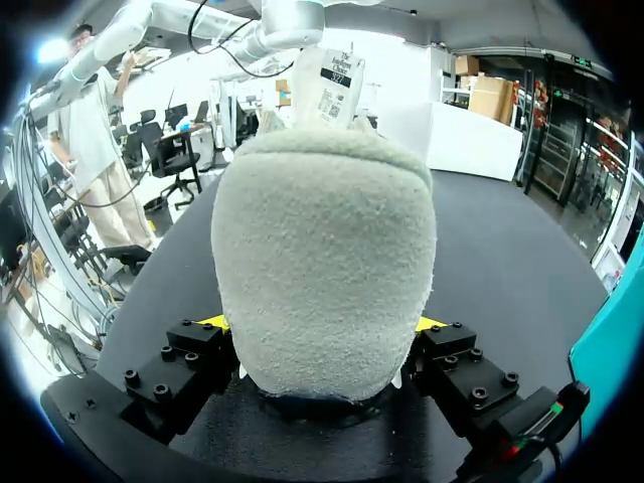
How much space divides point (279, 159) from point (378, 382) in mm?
79

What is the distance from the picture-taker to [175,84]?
2.926 metres

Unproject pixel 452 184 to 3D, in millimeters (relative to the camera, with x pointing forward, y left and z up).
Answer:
(329, -234, 96)

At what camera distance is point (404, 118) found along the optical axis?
439mm

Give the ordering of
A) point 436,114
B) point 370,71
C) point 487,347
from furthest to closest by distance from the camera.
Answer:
point 370,71, point 436,114, point 487,347

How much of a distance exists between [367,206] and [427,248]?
0.021m

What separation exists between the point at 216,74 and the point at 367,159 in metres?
2.046

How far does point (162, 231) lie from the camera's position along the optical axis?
141.1 centimetres

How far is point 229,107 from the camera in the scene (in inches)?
65.96

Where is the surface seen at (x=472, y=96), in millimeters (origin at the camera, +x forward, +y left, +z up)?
(2236, -2411, 2290)

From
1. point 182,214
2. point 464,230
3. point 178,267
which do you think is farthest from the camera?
point 182,214

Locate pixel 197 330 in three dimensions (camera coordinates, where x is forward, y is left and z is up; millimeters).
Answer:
(68, 50, -37)

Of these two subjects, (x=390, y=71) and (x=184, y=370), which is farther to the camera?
(x=390, y=71)

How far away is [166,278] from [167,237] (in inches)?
2.91

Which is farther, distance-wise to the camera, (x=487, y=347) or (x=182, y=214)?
(x=182, y=214)

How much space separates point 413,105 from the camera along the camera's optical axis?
37.7 centimetres

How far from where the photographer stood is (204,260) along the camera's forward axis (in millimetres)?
177

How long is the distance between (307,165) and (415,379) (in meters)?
0.094

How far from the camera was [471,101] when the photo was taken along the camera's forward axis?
2.298 m

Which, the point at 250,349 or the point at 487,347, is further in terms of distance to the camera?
the point at 487,347

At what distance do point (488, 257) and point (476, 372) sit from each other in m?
0.182

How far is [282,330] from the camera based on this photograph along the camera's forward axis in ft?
0.182

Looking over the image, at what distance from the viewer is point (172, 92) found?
3.007m
